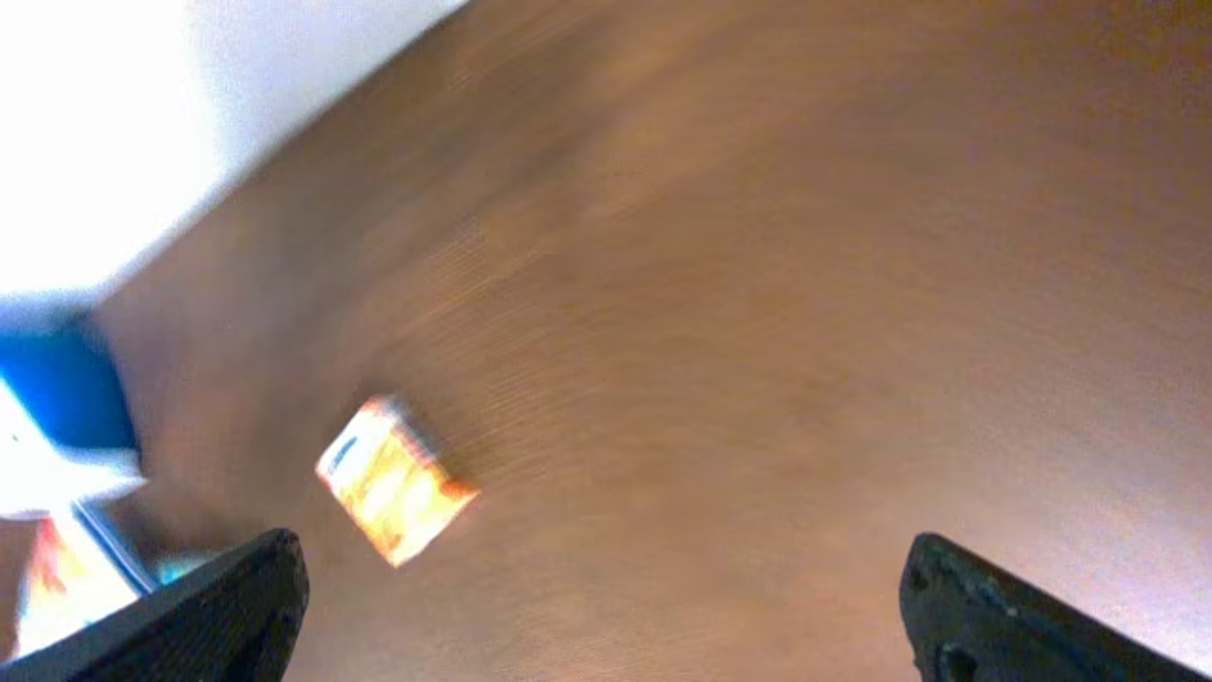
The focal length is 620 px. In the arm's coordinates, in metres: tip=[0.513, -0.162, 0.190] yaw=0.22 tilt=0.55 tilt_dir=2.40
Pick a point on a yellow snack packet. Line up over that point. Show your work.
Yellow snack packet: pixel (385, 476)
Spot straight below the gripper: (747, 421)
Error right in the picture ≈ -0.197 m
Error up in the picture ≈ -0.039 m
Picture right, in the arm's axes = (cos(yaw), sin(yaw)) = (cos(0.22), sin(0.22)) = (0.976, 0.218)
Picture up, in the arm's axes = (-sin(yaw), cos(yaw)) = (-0.218, 0.976)
Move = error right × picture right + error up × picture up = -0.197 × (0.976, 0.218) + (-0.039) × (-0.218, 0.976) = (-0.184, -0.081) m
Goal = tip + move = (0.513, -0.162) + (-0.184, -0.081) = (0.329, -0.243) m
Length of the move = √((-0.184)² + (-0.081)²) = 0.201 m
Lined up to begin with (within 0.02 m)? 0.201 ≥ 0.02, so no
